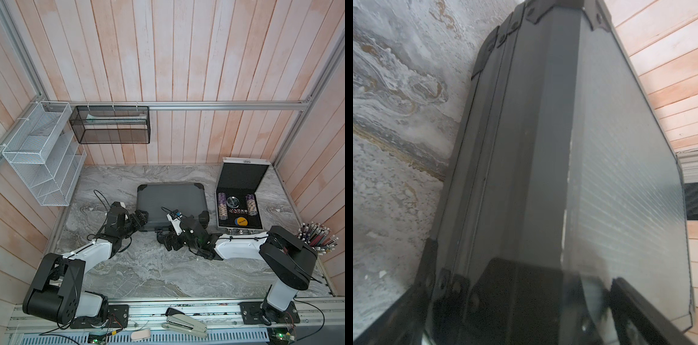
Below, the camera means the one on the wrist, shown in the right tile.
Straight-line range from the fingertips to the black corner cap at <515, 302>: 1.1 inches.
